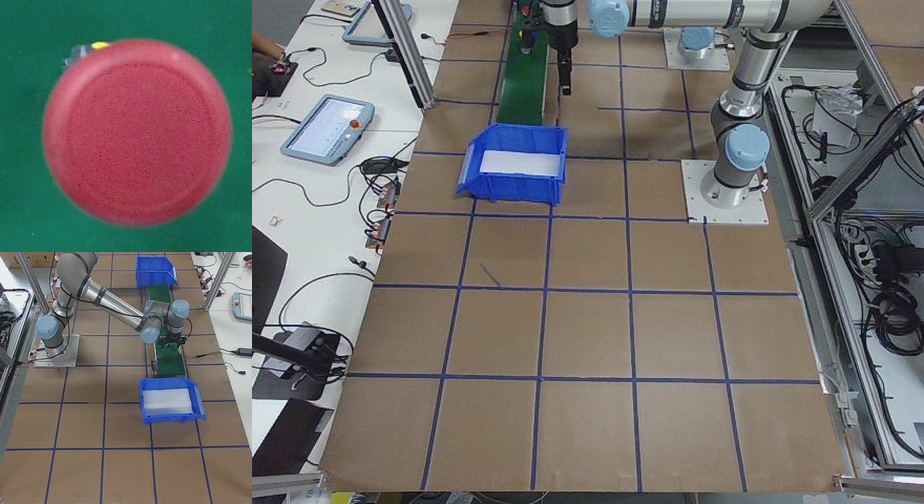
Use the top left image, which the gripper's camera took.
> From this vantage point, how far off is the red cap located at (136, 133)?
Roughly 14.6 cm from the viewpoint.
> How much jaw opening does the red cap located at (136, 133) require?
About 6.3 cm across.
